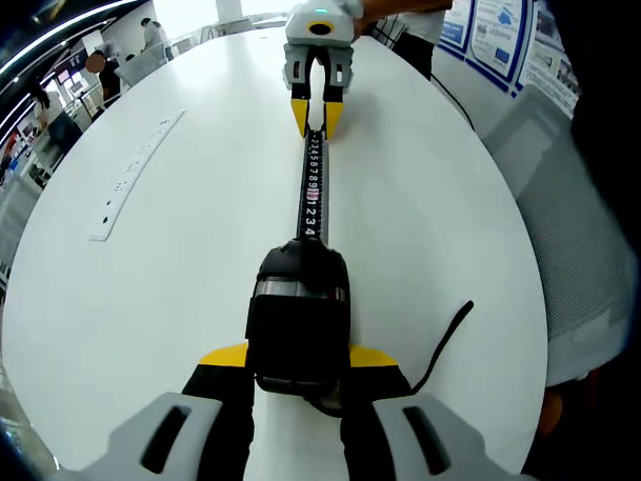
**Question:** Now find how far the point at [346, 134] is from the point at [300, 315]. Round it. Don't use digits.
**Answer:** Twenty-six centimetres.

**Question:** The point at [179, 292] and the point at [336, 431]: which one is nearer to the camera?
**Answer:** The point at [336, 431].

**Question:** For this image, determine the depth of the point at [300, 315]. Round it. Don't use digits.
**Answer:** Eight centimetres.

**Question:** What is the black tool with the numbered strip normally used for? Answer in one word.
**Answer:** Measuring

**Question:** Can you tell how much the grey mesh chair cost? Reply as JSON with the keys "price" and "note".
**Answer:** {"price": null, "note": "I can't tell the chair's price from a photo."}

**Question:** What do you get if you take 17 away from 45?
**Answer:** Taking 17 away from 45 leaves 28.

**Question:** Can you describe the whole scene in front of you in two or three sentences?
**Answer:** I'm looking over a white table with rounded edges, where my gripper holds the black body of a tape measure while another gripper across from me holds the end of its strip. A long white bar lies on the left side of the table, and a grey mesh chair is on the right. In the background there are people and posters on a wall.

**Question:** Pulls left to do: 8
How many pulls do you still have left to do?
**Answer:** I have 8 pulls left to do.

